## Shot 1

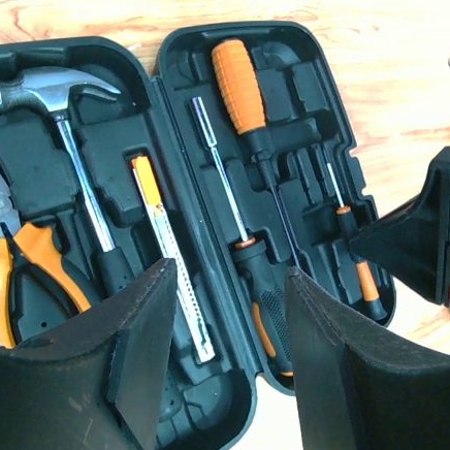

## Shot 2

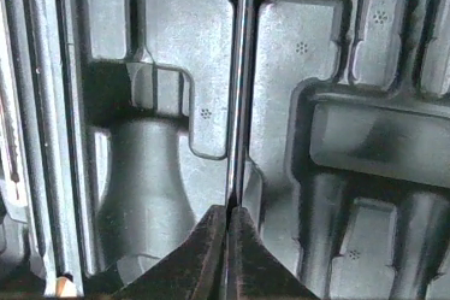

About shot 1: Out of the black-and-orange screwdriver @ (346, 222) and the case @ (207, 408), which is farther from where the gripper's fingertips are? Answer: black-and-orange screwdriver
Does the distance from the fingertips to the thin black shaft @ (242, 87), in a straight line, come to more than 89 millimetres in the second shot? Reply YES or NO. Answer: NO
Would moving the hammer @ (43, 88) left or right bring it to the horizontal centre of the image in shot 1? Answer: right
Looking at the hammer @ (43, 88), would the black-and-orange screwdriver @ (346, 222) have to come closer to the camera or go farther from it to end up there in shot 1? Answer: closer
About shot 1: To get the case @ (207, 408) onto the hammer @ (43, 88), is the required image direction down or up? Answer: up
